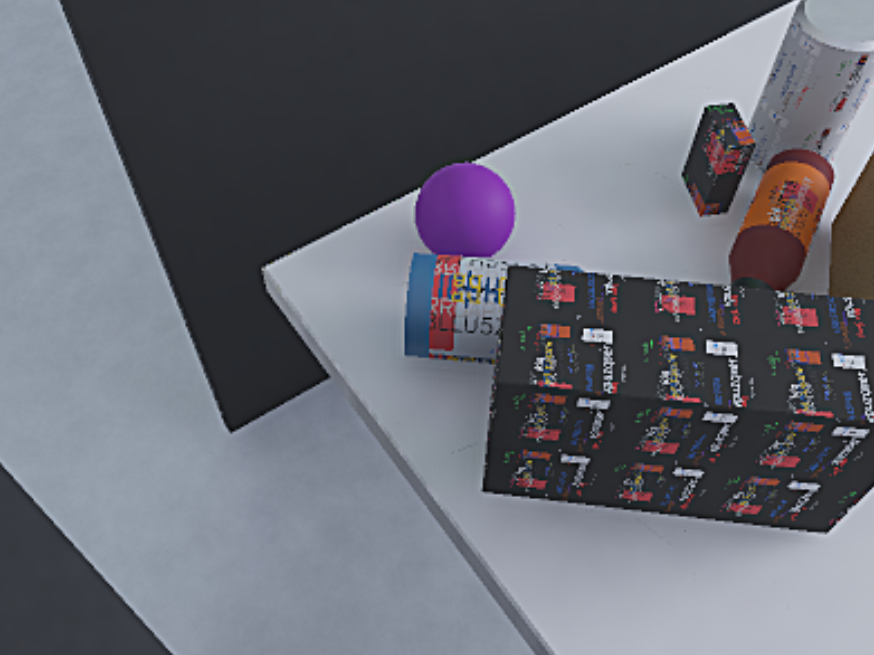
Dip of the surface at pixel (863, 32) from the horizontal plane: 2 degrees
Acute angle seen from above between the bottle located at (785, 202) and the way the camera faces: 26 degrees
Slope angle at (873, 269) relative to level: 90 degrees
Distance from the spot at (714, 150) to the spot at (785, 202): 59 millimetres
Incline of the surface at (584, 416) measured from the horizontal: 90 degrees
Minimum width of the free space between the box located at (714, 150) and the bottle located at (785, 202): 12 millimetres
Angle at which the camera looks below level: 55 degrees
